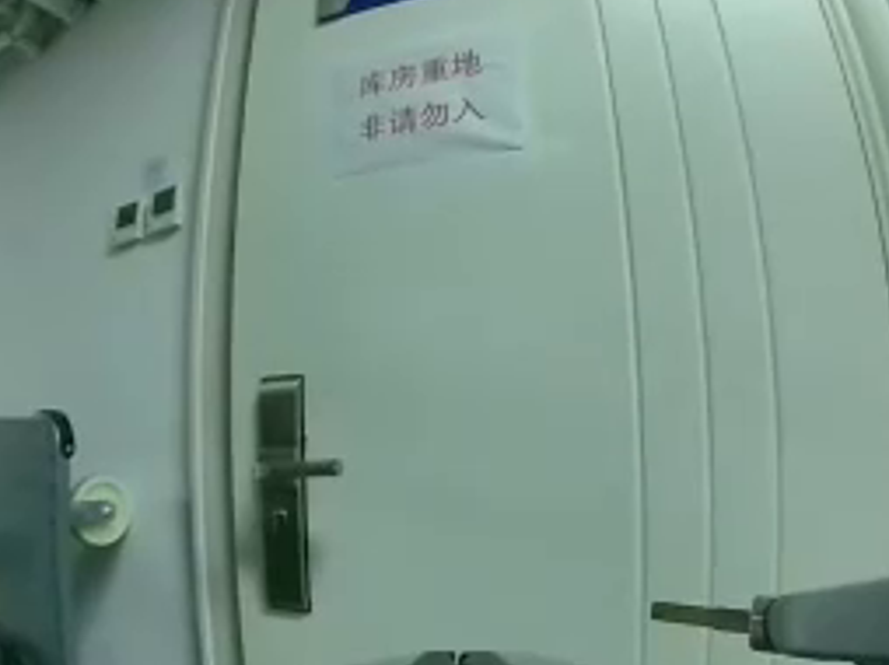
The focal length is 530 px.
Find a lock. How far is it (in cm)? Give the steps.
Location: (285, 495)
Edges: (295, 376), (295, 614)
Size in the image = 614 − 376 = 238 px
Actual size ≈ 33.5 cm
Depth = focal length × actual size ÷ size in the image = 530 × 33.5 ÷ 238 = 74.6 cm
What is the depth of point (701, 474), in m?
0.552
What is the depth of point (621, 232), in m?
0.594
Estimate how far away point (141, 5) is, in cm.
100.9
